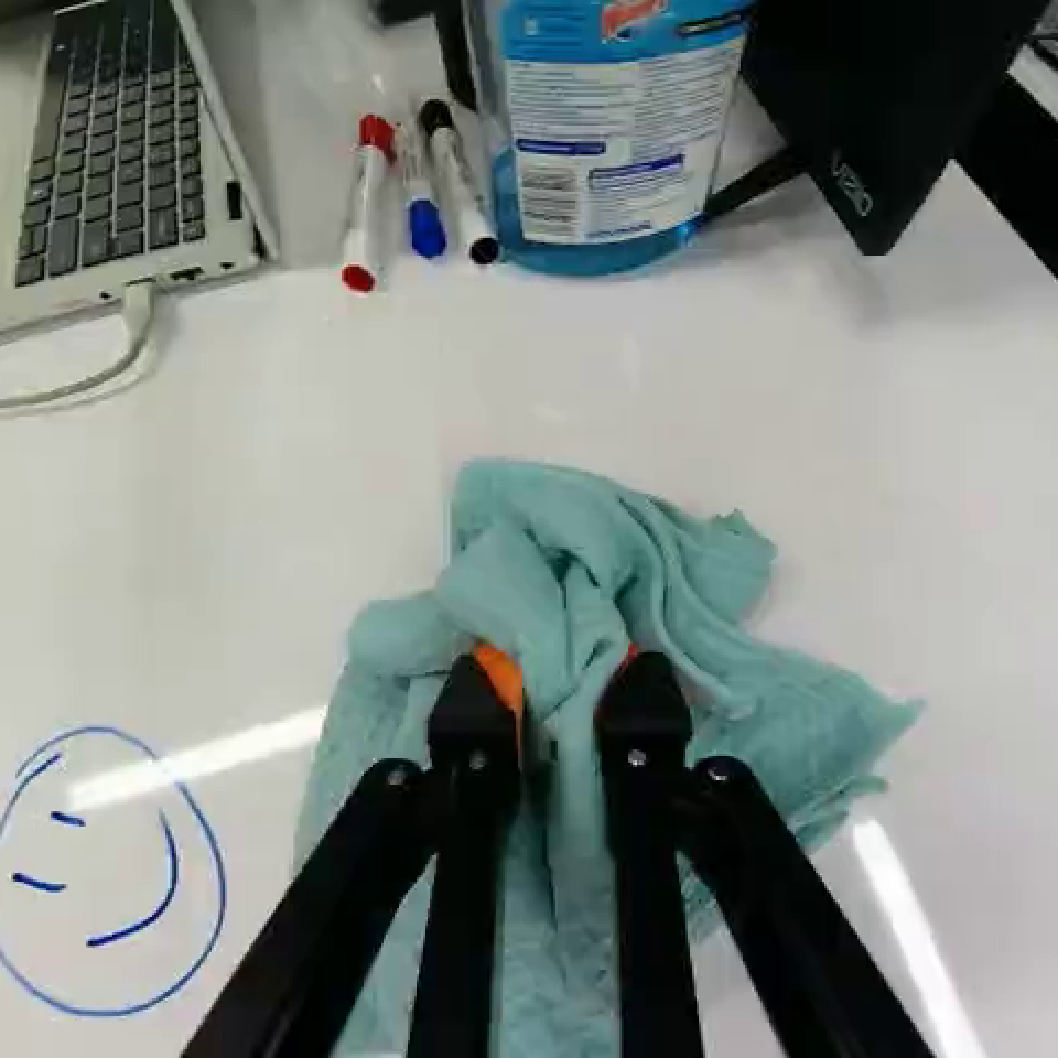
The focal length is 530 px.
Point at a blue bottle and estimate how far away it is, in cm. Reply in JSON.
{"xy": [607, 133], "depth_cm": 21.1}
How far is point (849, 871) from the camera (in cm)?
18.7
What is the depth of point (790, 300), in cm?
27.3
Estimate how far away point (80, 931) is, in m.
0.181
